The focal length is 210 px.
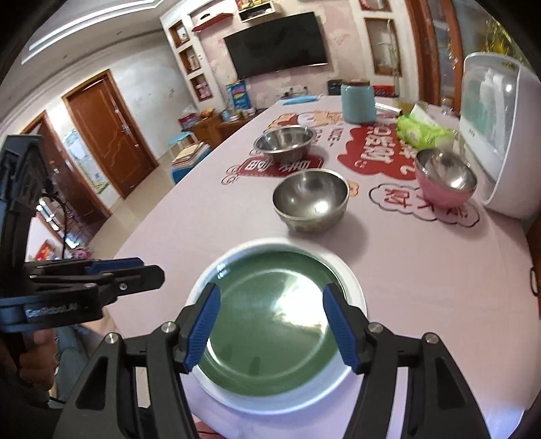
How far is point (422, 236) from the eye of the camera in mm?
245

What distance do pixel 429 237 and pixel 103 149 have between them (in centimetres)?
375.6

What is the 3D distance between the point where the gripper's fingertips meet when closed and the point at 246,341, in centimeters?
9.9

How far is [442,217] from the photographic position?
9.91 inches

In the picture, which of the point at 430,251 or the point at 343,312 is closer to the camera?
the point at 343,312

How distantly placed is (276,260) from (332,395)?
17.4cm

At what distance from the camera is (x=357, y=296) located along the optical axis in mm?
204

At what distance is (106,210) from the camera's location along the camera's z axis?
2.429 meters

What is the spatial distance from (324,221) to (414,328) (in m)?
0.174

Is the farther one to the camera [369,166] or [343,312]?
[369,166]

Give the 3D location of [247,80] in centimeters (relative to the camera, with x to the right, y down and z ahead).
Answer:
(-29.8, -186.7, 203.1)

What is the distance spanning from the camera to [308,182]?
31.6 cm

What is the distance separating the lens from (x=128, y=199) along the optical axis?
105.19 inches

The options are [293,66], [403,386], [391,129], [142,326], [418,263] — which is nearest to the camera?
[403,386]

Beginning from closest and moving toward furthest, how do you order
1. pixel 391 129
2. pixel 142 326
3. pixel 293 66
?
1. pixel 142 326
2. pixel 391 129
3. pixel 293 66

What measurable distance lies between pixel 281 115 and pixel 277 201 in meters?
0.612

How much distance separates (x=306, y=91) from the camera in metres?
1.875

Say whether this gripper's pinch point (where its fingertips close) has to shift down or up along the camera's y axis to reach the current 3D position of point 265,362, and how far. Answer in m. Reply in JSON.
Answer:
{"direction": "down", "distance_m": 0.085}

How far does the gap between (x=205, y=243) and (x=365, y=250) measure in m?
0.261

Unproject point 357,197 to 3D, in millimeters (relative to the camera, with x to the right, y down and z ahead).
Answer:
(147, -60, 331)

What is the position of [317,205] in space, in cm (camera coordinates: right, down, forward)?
(6.8, -4.0, 29.8)

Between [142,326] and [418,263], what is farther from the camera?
[142,326]

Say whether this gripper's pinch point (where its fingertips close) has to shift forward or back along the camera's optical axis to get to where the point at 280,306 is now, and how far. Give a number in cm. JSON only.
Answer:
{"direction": "forward", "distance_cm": 8.0}

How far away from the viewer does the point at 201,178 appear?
53.3 centimetres

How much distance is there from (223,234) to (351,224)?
0.706 ft

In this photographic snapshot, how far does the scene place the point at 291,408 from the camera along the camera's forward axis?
144 millimetres

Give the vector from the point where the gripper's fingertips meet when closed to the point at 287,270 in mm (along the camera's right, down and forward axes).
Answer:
(17, 8, 108)
